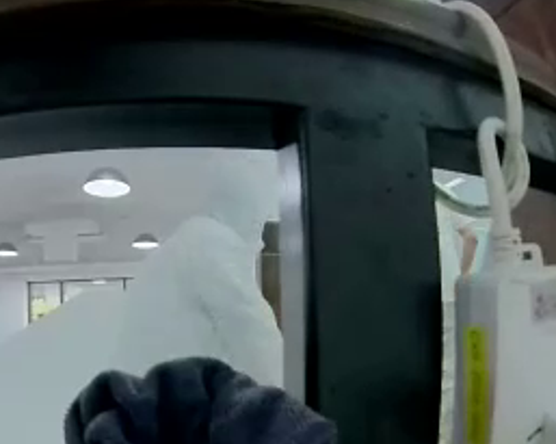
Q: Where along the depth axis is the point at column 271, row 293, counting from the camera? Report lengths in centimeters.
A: 142.0 cm
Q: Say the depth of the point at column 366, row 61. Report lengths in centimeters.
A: 13.5 cm
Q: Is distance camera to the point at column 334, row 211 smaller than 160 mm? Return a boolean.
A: true
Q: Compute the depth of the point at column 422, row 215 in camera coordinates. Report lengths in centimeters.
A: 12.6 cm
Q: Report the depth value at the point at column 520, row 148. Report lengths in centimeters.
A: 13.8 cm
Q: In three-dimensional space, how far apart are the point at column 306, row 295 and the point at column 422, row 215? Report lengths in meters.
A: 0.056 m
